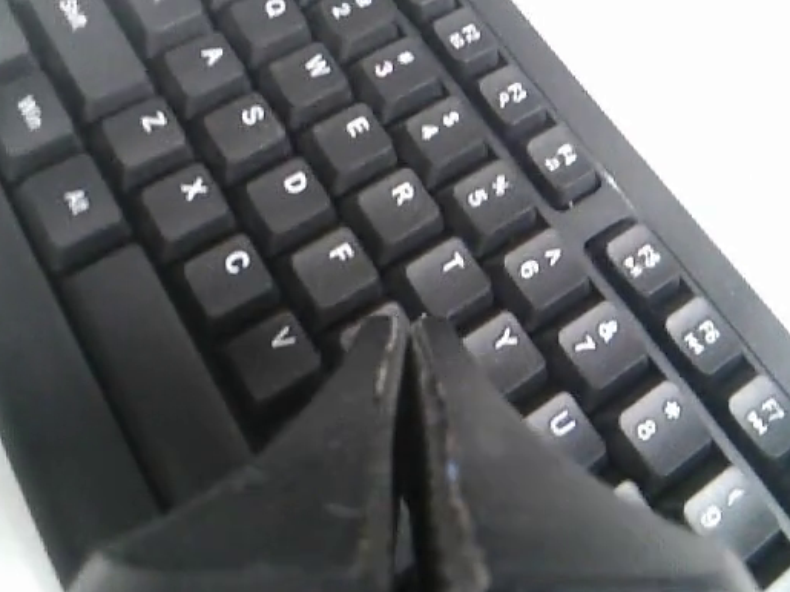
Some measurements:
### How far must the end effector travel sideways and vertically to aim directly at the keyboard near 263,121?
A: left by 0.030 m and up by 0.032 m
B: right by 0.030 m and up by 0.032 m
C: left by 0.030 m and down by 0.032 m
D: right by 0.030 m and down by 0.032 m
A: left by 0.030 m and up by 0.032 m

### gripper pushed 0.04 m where it points... still short of the keyboard near 263,121?
A: Yes
B: No
A: Yes

